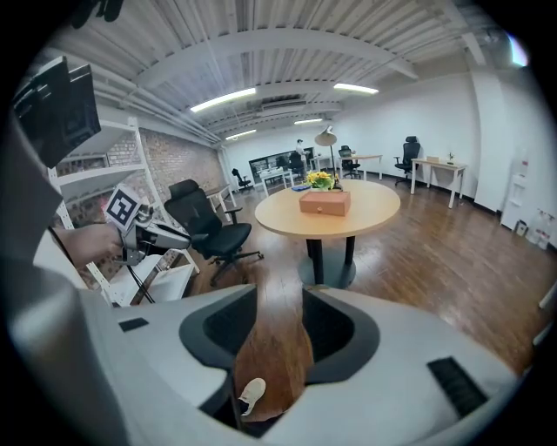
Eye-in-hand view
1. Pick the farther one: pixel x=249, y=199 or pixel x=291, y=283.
pixel x=249, y=199
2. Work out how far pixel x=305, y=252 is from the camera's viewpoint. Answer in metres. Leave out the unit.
1.45
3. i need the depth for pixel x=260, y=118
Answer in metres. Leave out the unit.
3.92
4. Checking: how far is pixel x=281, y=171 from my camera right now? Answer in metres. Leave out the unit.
2.97
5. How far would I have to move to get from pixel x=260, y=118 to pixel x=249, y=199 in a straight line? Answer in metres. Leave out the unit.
2.93
